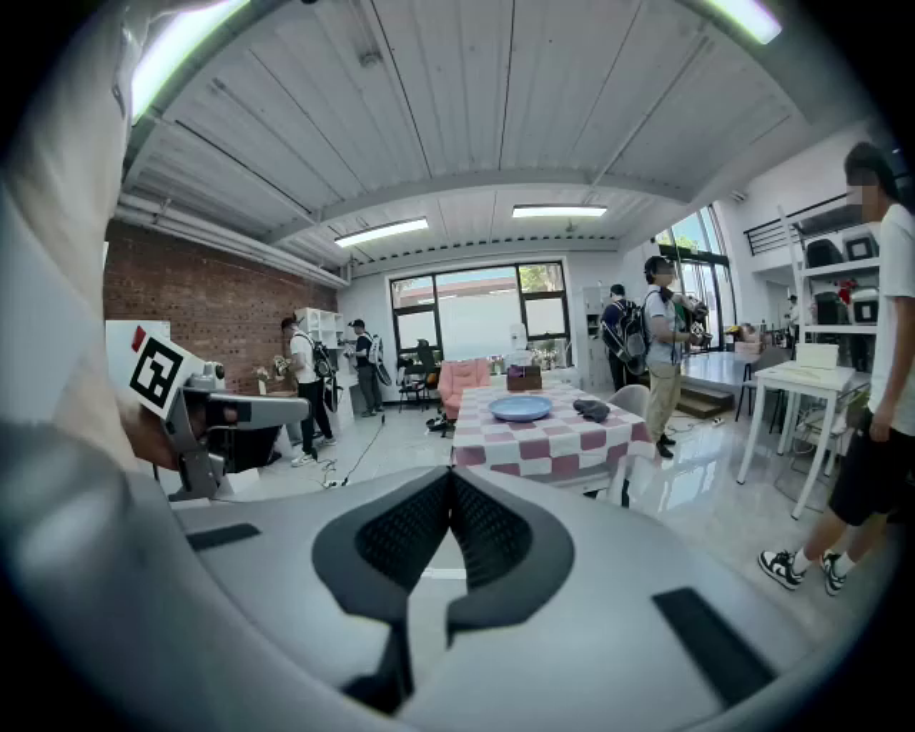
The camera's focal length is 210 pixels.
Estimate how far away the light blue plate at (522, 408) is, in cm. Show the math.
Real span ≈ 24.1 cm
Opposite edges: (489, 408), (551, 408)
Span in the image = 551 − 489 = 62 px
Depth = focal length × real span ÷ span in the image = 210 × 24.1 ÷ 62 = 81.6 cm
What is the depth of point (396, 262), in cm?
393.7
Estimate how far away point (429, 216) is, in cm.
271.0
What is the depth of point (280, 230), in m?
2.139
